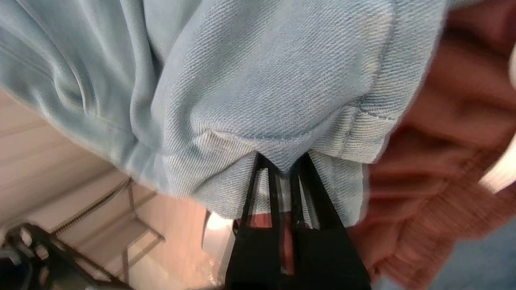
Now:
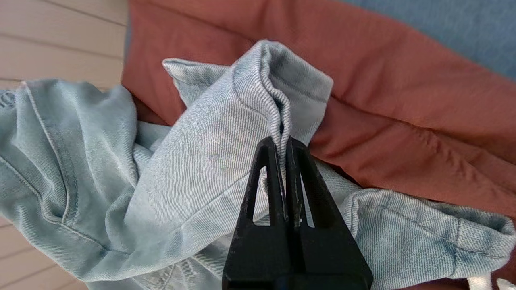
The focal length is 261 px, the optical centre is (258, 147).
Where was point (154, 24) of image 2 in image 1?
out of view
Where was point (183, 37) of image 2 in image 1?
out of view
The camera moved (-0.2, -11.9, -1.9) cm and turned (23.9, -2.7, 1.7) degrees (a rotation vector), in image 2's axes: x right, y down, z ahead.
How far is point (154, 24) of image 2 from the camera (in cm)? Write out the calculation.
Same point in image 1: out of view, so can't triangulate
Depth by eye ~ 25.3 cm
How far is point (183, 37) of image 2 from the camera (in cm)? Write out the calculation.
Same point in image 1: out of view, so can't triangulate
Depth by eye ~ 24.0 cm
